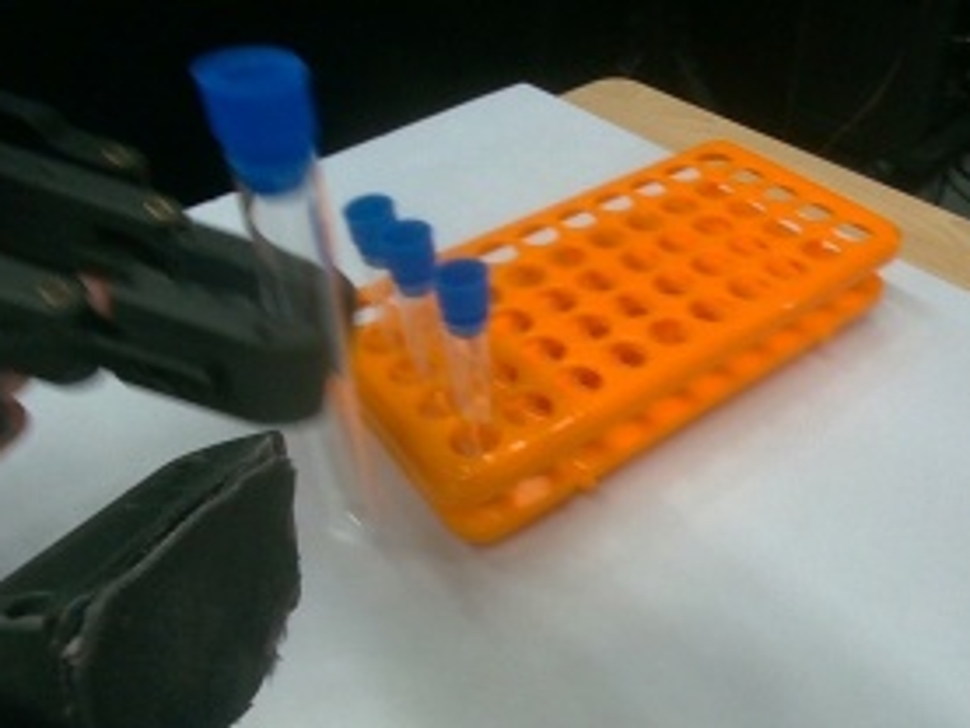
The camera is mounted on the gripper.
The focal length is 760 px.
Rebuilding this photo as paper cutout layers, should the blue cap at [250, 78] be placed behind the blue-capped test tube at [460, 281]?
[A] no
[B] yes
[A] no
Reading the photo as a north-up map, which of the blue cap at [250, 78] or the blue-capped test tube would you reach first when walking in from its northern edge?
[A] the blue-capped test tube
[B] the blue cap
[B] the blue cap
Is it false or true that the blue cap at [250, 78] lies on the side of the blue-capped test tube opposite the left?
[A] true
[B] false
[B] false
Would pulling the blue cap at [250, 78] to the left bring it closer to the centre of the photo?
[A] no
[B] yes
[A] no
A helper must lay a rope straight from the camera to one object. Which requires the longest rope, the blue cap at [250, 78] or the blue-capped test tube?
[A] the blue-capped test tube
[B] the blue cap
[A] the blue-capped test tube
If the image is read out row by row starting from the top, is the blue-capped test tube reached after the blue cap at [250, 78]?
[A] no
[B] yes
[B] yes
